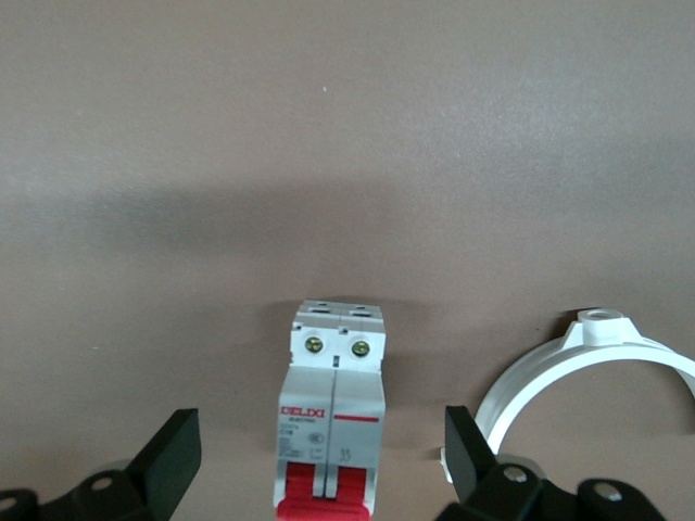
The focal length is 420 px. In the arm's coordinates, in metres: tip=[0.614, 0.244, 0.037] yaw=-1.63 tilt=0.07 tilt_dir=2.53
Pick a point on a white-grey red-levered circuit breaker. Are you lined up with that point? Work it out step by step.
White-grey red-levered circuit breaker: pixel (333, 418)
Where the gripper would land: (322, 415)
Error right in the picture ≈ 0.006 m
Error up in the picture ≈ 0.009 m
Picture right, in the arm's axes = (cos(yaw), sin(yaw)) = (cos(-1.63), sin(-1.63)) = (-0.059, -0.998)
Picture up, in the arm's axes = (-sin(yaw), cos(yaw)) = (0.998, -0.059)
Move = error right × picture right + error up × picture up = 0.006 × (-0.059, -0.998) + 0.009 × (0.998, -0.059) = (0.009, -0.007) m
New position = tip + move = (0.614, 0.244) + (0.009, -0.007) = (0.623, 0.237) m
Length of the move = √(0.009² + (-0.007)²) = 0.011 m
Lined up (within 0.02 m)? 0.011 < 0.02, so yes
